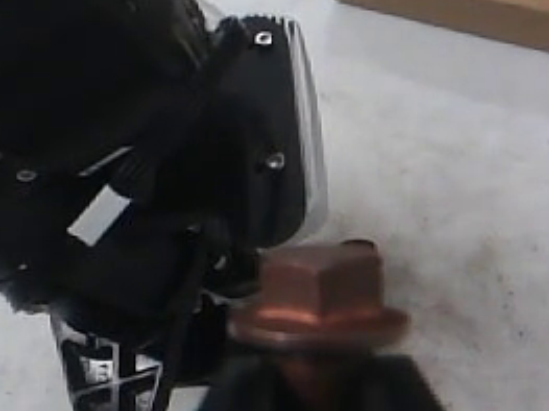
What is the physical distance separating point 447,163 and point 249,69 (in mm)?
148

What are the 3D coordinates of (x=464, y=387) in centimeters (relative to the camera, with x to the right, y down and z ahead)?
(7.2, 6.9, 39.0)

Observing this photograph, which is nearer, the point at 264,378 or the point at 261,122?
the point at 264,378

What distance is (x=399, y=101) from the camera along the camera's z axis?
45.0 cm

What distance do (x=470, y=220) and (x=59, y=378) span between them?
19.3 cm

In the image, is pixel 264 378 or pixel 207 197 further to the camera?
pixel 207 197

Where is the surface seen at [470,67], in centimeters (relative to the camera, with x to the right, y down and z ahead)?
(8.6, -6.0, 44.3)

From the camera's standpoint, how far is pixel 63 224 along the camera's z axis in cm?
29.2

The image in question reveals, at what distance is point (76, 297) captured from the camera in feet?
1.020

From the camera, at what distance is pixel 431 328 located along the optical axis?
404 millimetres

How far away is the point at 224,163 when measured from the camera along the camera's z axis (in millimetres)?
296

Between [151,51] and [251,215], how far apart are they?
0.071 meters

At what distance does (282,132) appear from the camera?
297mm

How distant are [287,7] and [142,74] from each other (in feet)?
0.854

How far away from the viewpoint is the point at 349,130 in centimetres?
45.4

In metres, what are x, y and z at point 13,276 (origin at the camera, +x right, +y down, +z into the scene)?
(-0.074, 0.020, 0.296)

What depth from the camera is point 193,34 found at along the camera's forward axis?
26.4 cm

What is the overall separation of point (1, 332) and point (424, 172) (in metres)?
0.208

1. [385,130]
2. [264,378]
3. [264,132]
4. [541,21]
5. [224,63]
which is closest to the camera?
[264,378]

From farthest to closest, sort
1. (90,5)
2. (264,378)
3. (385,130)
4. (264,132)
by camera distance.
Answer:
(385,130) → (264,132) → (90,5) → (264,378)

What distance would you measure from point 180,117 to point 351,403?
16.7 centimetres

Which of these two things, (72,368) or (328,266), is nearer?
(328,266)

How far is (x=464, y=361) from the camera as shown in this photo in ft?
1.293
